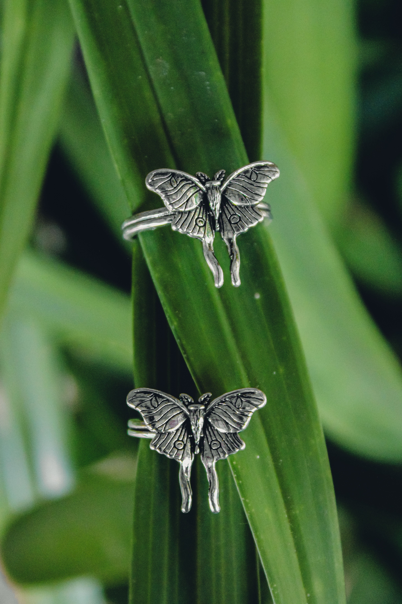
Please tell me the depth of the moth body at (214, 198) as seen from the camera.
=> 8.9 centimetres
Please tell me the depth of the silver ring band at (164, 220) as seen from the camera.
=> 8.7 centimetres
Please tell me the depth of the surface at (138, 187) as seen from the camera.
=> 8.8 centimetres
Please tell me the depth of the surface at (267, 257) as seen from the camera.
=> 8.9 centimetres
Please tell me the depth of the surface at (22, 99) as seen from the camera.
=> 11.1 centimetres
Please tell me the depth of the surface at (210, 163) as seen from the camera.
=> 8.8 centimetres
